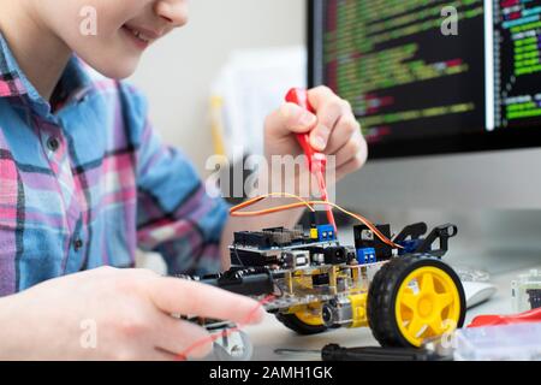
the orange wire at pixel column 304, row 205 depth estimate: 71.6 centimetres.
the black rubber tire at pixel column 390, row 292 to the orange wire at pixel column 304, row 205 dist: 16.1 centimetres.
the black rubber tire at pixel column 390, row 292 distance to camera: 57.4 centimetres.
